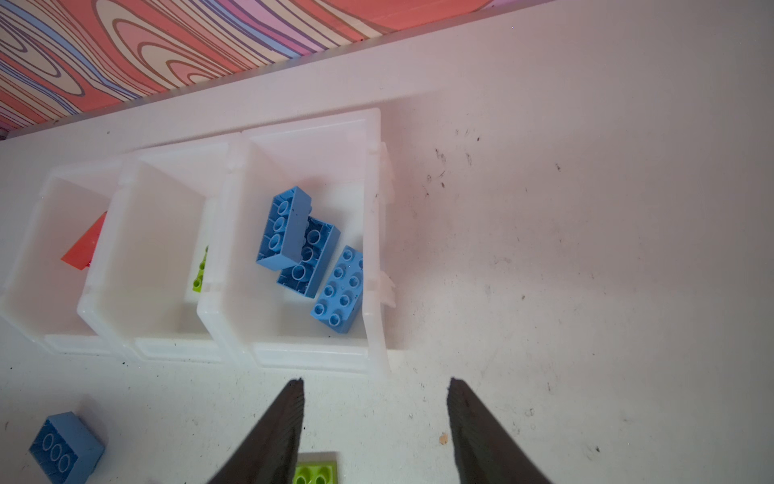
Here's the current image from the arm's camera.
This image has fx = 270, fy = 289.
Q1. how far left right up down to get on the blue lego at 65,449
Answer in cm.
A1. Slide 28.8 centimetres left and 19.3 centimetres down.

Q2. how much further forward from fingertips to the blue brick at 299,278
Answer in cm.
A2. Roughly 13.7 centimetres ahead of the tips.

Q3. In which direction and by how much should the end effector translate sideways to align with the blue brick at 299,278 (cm)?
A3. Roughly 6.1 centimetres left for the blue brick at 299,278.

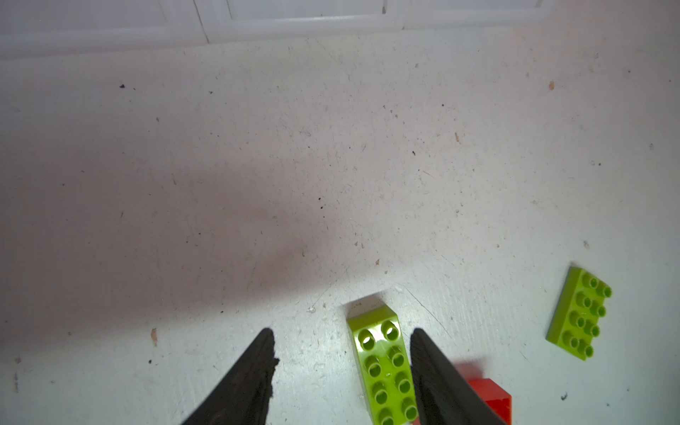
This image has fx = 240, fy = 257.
Q4. how much further forward from fingertips to the green brick at 574,328
Answer in cm.
A4. Roughly 6.9 centimetres ahead of the tips.

Q5. In which direction and by how much should the end effector translate sideways to align with the green brick at 574,328 (cm)?
A5. Roughly 19.1 centimetres right for the green brick at 574,328.

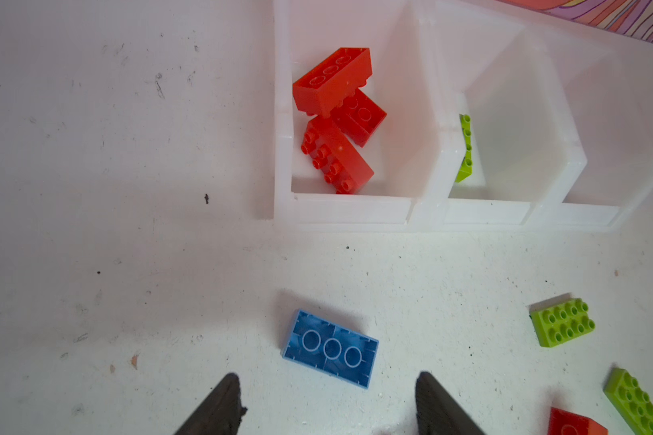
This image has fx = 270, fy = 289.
Q6. how much further forward from fingertips to the red lego at 338,159
Answer in cm.
A6. Roughly 15.5 centimetres ahead of the tips.

Q7. In which direction and by how much should the end effector translate sideways to align with the blue brick at 324,346 (cm)?
A7. Roughly 0.1 centimetres left for the blue brick at 324,346.

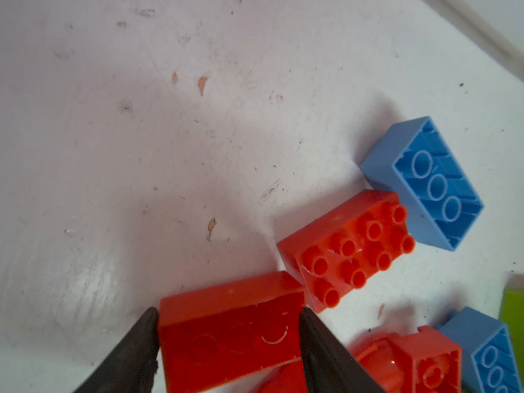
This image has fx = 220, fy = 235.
Q8. how much further forward from fingertips to the blue brick at 411,166
Answer in cm.
A8. Roughly 4.2 centimetres ahead of the tips.

Q9. In which direction and by how much should the end effector translate sideways to align with the red lego at 349,245 (cm)?
A9. Roughly 5.9 centimetres right for the red lego at 349,245.

